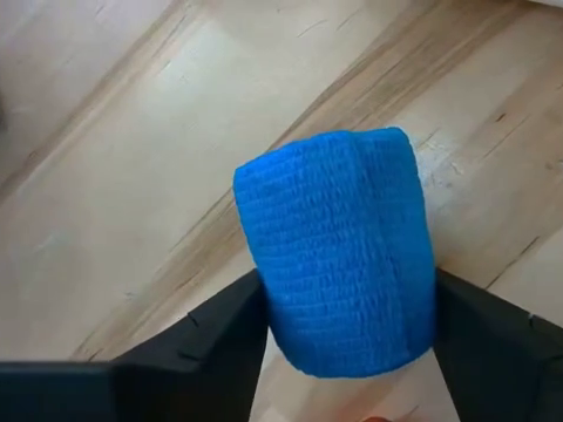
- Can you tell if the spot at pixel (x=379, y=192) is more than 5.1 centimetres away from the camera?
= yes
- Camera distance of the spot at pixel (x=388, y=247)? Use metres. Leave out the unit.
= 0.082
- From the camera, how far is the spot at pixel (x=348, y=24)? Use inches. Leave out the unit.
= 4.6
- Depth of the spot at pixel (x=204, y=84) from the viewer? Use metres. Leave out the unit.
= 0.125
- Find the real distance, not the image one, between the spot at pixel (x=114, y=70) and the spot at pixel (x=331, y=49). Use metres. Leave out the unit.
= 0.071
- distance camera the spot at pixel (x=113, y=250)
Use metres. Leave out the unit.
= 0.133
